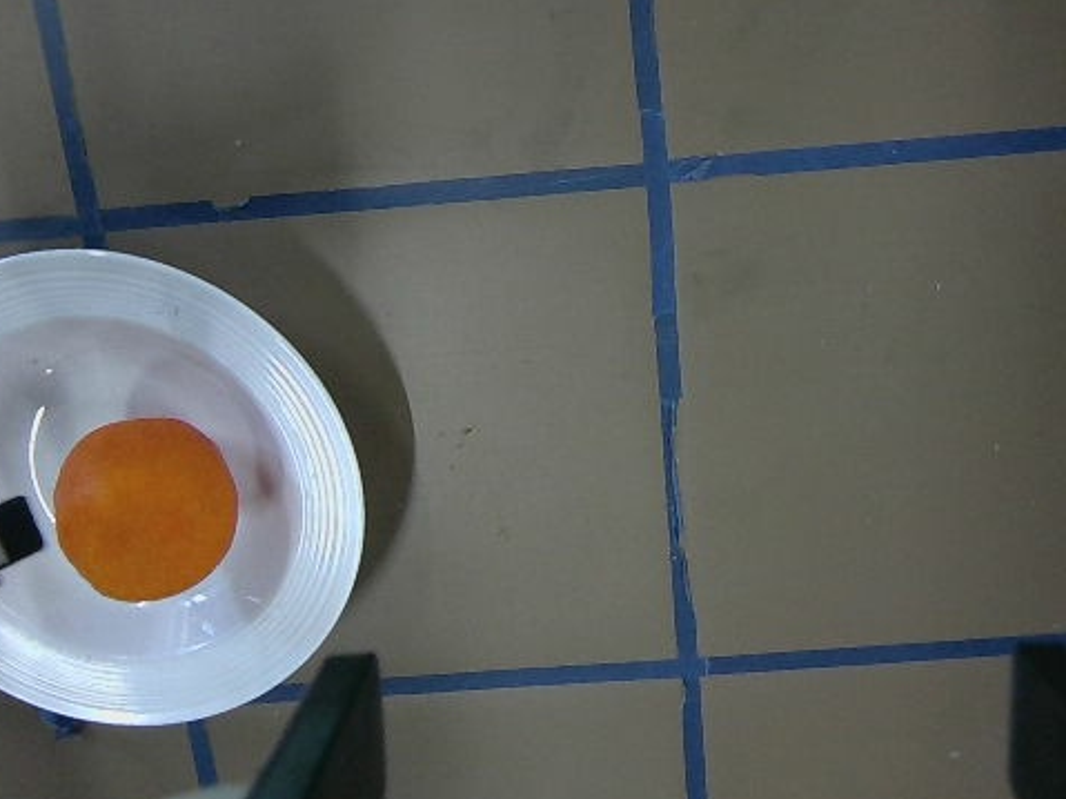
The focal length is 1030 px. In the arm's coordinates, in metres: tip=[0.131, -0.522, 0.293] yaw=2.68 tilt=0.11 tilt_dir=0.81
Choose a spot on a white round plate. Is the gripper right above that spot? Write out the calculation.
White round plate: at (41, 348)
Spot straight below the gripper: (662, 299)
Offset right in the picture ≈ -0.267 m
Offset up in the picture ≈ -0.014 m
Picture right, in the arm's axes = (cos(yaw), sin(yaw)) = (cos(2.68), sin(2.68)) = (-0.895, 0.445)
Picture up, in the arm's axes = (-sin(yaw), cos(yaw)) = (-0.445, -0.895)
Move = offset right * picture right + offset up * picture up = -0.267 * (-0.895, 0.445) + (-0.014) * (-0.445, -0.895) = (0.245, -0.106) m
Goal = tip + move = (0.131, -0.522) + (0.245, -0.106) = (0.376, -0.628) m
Length of the move = sqrt(0.245^2 + (-0.106)^2) = 0.267 m
Lined up (within 0.02 m)? 0.267 >= 0.02, so no
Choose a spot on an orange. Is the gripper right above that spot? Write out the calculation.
Orange: at (145, 497)
Spot straight below the gripper: (662, 299)
Offset right in the picture ≈ -0.215 m
Offset up in the picture ≈ -0.072 m
Picture right, in the arm's axes = (cos(yaw), sin(yaw)) = (cos(2.68), sin(2.68)) = (-0.895, 0.445)
Picture up, in the arm's axes = (-sin(yaw), cos(yaw)) = (-0.445, -0.895)
Move = offset right * picture right + offset up * picture up = -0.215 * (-0.895, 0.445) + (-0.072) * (-0.445, -0.895) = (0.224, -0.031) m
Goal = tip + move = (0.131, -0.522) + (0.224, -0.031) = (0.355, -0.553) m
Length of the move = sqrt(0.224^2 + (-0.031)^2) = 0.226 m
Lined up (within 0.02 m)? 0.226 >= 0.02, so no
